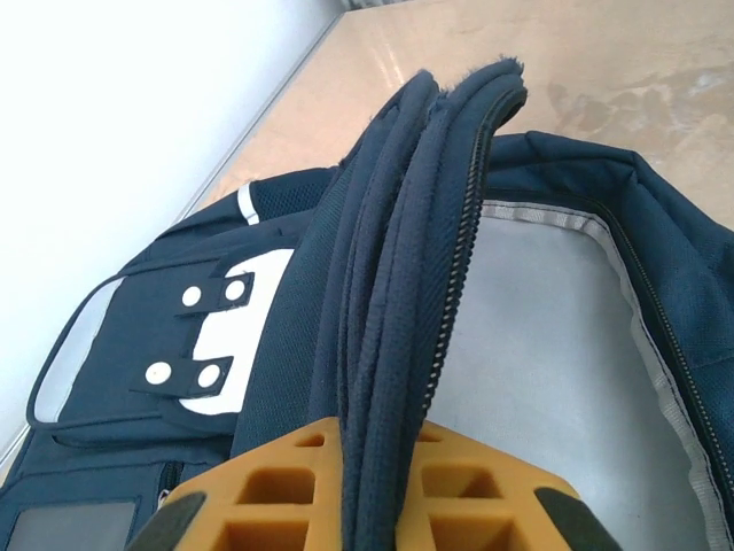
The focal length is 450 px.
Camera distance of the surface at (613, 231)? Round it.
21 cm
Camera distance of the surface at (325, 473)? Round it.
7 cm
Camera distance of the surface at (207, 36)? Round it.
52 cm
